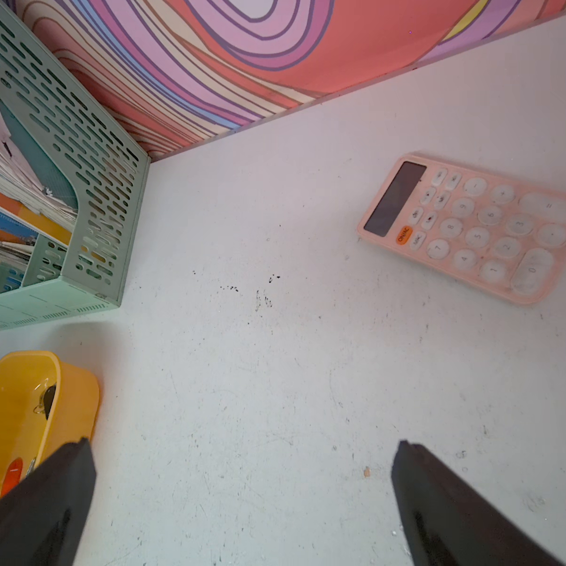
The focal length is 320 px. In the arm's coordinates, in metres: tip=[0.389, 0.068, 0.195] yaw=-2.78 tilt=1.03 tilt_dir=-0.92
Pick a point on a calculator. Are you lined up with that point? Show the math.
Calculator: at (472, 228)
Going straight down, the gripper lands at: (355, 467)
Offset right in the picture: about 0.118 m
Offset up in the picture: about 0.156 m
Picture right, in the arm's axes = (cos(yaw), sin(yaw)) = (cos(-2.78), sin(-2.78)) = (-0.935, -0.354)
Picture up, in the arm's axes = (-sin(yaw), cos(yaw)) = (0.354, -0.935)
Move = offset right * picture right + offset up * picture up = 0.118 * (-0.935, -0.354) + 0.156 * (0.354, -0.935) = (-0.055, -0.188) m
Goal = tip + move = (0.389, 0.068) + (-0.055, -0.188) = (0.334, -0.120) m
Length of the move = sqrt((-0.055)^2 + (-0.188)^2) = 0.196 m
Lined up (within 0.02 m)? 0.196 >= 0.02, so no
